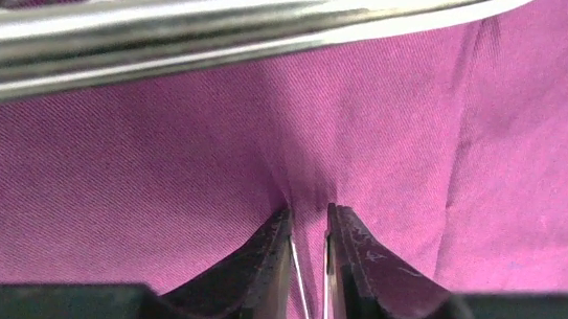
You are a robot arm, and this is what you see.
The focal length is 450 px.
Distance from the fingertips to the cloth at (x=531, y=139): 93 mm.
